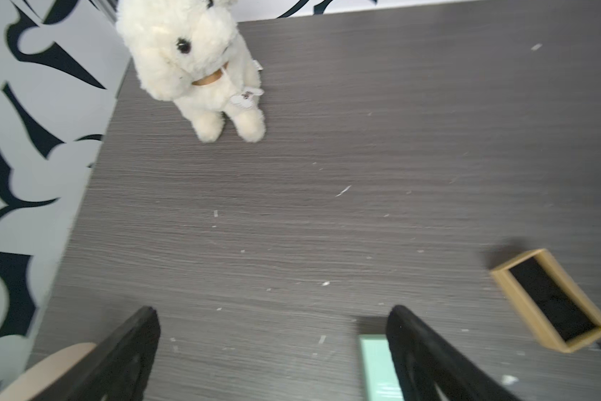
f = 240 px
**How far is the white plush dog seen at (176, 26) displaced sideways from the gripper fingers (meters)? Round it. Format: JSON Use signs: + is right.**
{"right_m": -0.09}

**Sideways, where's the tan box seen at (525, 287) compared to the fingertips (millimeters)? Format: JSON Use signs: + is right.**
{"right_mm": 265}

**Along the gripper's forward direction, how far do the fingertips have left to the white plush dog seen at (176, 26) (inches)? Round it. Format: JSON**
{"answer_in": 8}

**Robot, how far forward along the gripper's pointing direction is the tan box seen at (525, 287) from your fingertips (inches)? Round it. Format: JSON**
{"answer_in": 4}

